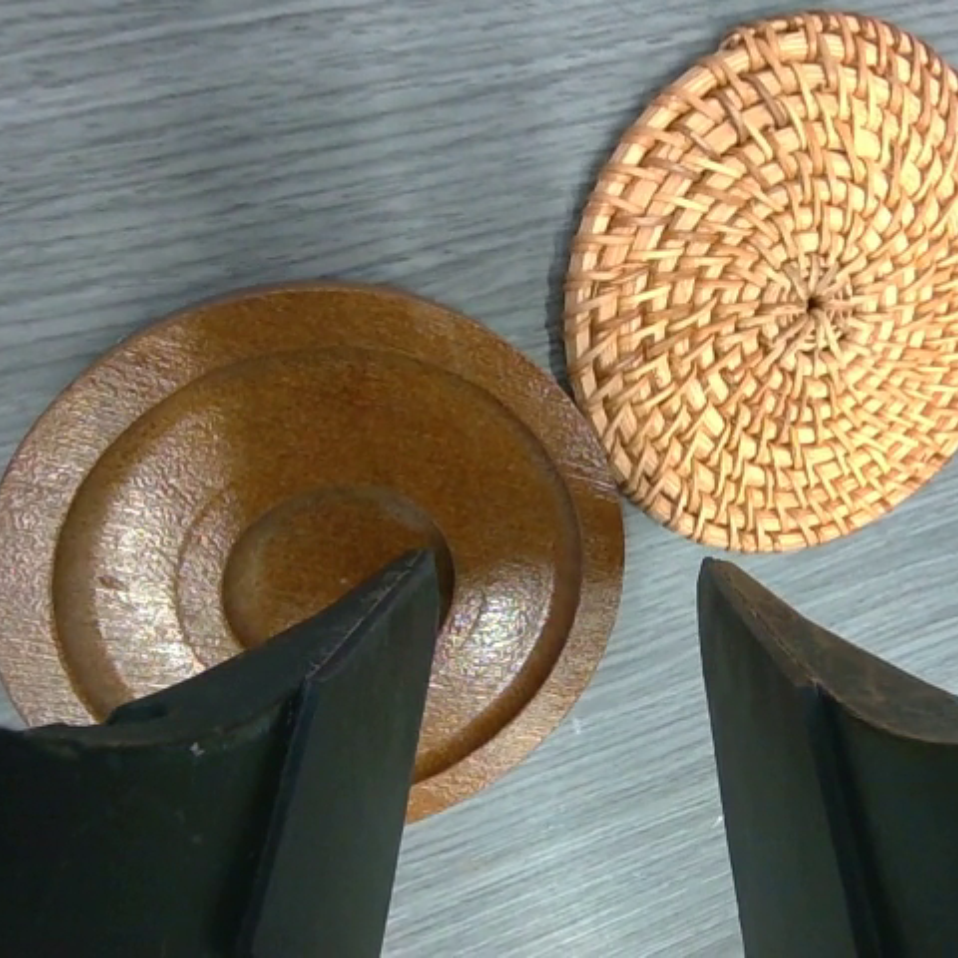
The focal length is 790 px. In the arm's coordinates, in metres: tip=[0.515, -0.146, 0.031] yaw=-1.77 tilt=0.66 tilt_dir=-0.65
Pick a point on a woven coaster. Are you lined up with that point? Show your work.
Woven coaster: pixel (799, 280)
Going straight down, the gripper lands at: (558, 564)
Gap right in the image ≈ 0.050 m
Gap up in the image ≈ 0.054 m
Image right, in the arm's axes = (cos(yaw), sin(yaw)) = (cos(-1.77), sin(-1.77)) = (-0.198, -0.980)
Image up, in the arm's axes = (-sin(yaw), cos(yaw)) = (0.980, -0.198)
Move = gap right × image right + gap up × image up = 0.050 × (-0.198, -0.980) + 0.054 × (0.980, -0.198) = (0.043, -0.060) m
Goal = tip + move = (0.515, -0.146) + (0.043, -0.060) = (0.558, -0.206) m
Length of the move = √(0.043² + (-0.060)²) = 0.074 m
Lined up (within 0.02 m)? 0.074 ≥ 0.02, so no
